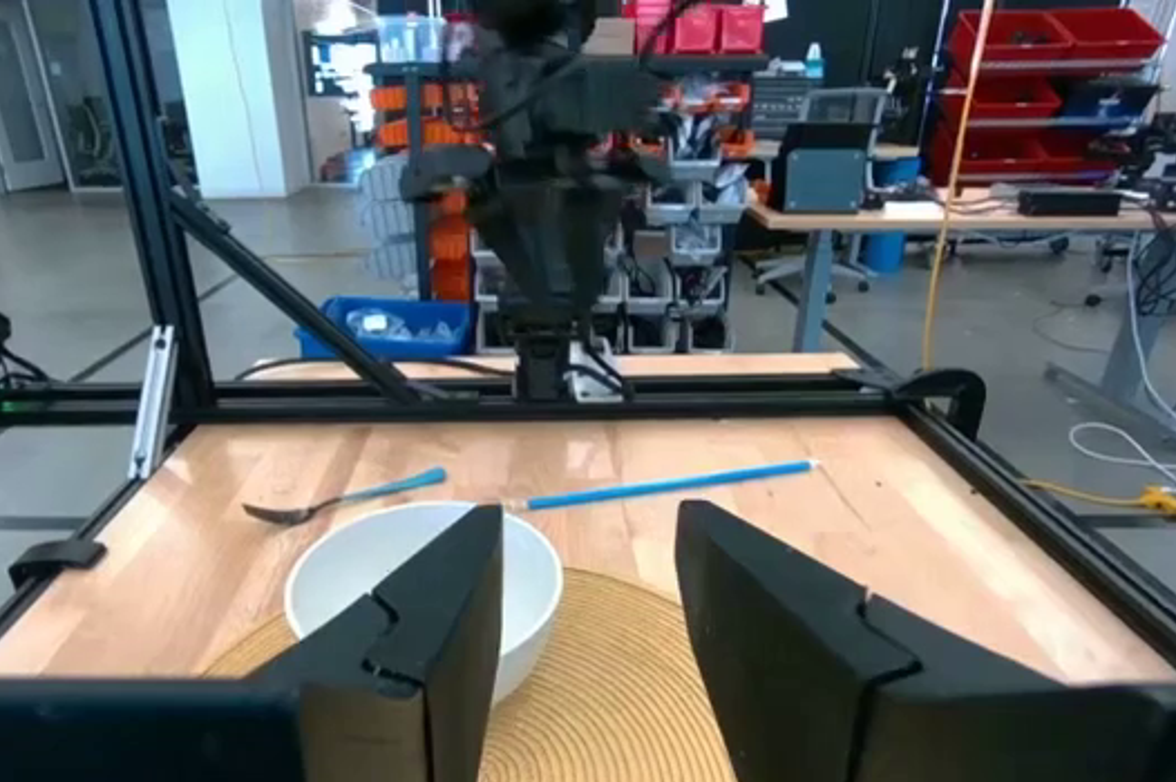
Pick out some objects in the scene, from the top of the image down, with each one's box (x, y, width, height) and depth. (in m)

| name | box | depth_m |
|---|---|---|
| red plastic bin | [1051, 9, 114, 51] | 3.931 |
| red plastic bin | [941, 71, 121, 54] | 3.923 |
| office chair | [756, 87, 132, 206] | 3.361 |
| red plastic bin | [930, 125, 123, 60] | 3.909 |
| blue plastic bin | [295, 297, 175, 63] | 2.432 |
| white bowl | [284, 503, 279, 201] | 0.445 |

